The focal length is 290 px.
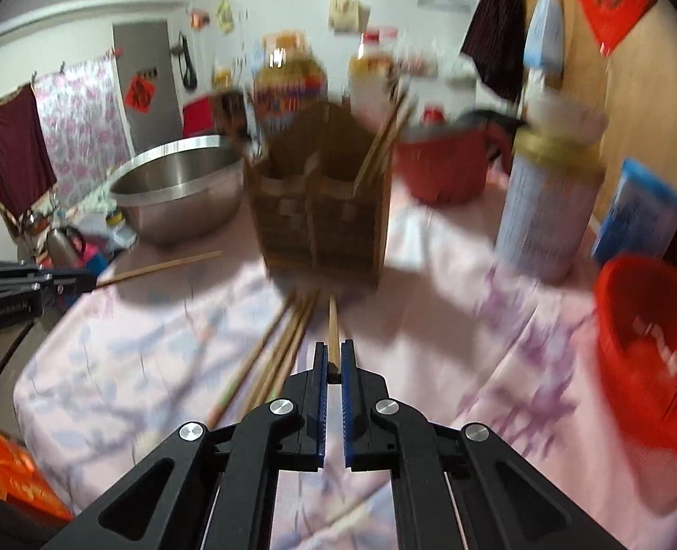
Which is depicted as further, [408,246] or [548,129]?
[408,246]

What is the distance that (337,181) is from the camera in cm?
30.7

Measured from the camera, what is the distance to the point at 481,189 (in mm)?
433

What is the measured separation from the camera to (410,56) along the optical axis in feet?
5.884

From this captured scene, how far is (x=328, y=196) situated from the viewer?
0.267 metres

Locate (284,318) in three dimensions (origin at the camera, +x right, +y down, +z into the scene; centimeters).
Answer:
(-5.7, 4.5, 29.7)

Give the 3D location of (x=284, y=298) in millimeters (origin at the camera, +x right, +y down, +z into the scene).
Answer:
(-60, 26, 318)

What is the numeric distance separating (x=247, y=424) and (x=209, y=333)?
0.243m

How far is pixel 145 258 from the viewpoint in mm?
389

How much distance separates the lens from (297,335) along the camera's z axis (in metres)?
0.275

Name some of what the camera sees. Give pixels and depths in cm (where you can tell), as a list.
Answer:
- red basket (649, 353)
- tall tin (545, 198): 25.7 cm
- red pot (447, 160): 38.6 cm
- bowl (174, 187)

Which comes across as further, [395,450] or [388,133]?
[388,133]

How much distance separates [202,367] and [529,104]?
46.0cm

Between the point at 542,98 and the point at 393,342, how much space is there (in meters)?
0.313

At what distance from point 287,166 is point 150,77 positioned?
307.7cm

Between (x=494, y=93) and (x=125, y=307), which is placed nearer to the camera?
(x=125, y=307)

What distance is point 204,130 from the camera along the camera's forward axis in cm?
232.8

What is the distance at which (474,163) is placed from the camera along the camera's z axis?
39.5cm
